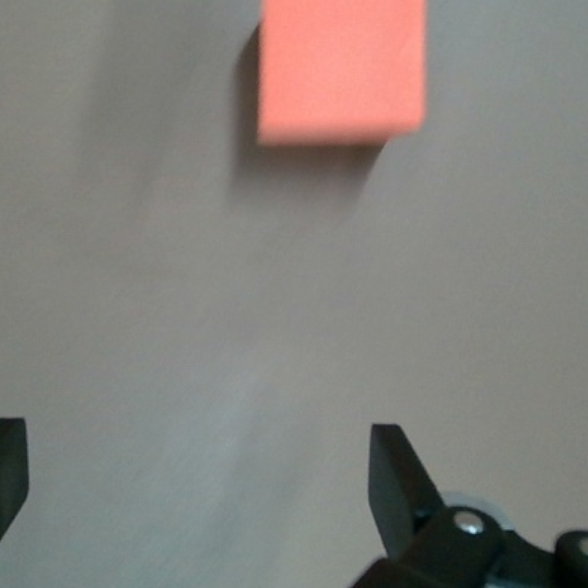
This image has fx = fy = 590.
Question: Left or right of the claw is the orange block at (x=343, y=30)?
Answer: Right, as far as I can tell.

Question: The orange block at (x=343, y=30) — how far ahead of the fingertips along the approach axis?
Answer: About 6.8 cm, forward only.

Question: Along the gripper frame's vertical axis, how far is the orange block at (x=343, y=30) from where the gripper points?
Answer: Move the gripper 13.3 cm up.

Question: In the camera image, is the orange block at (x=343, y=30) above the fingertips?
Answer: Yes.

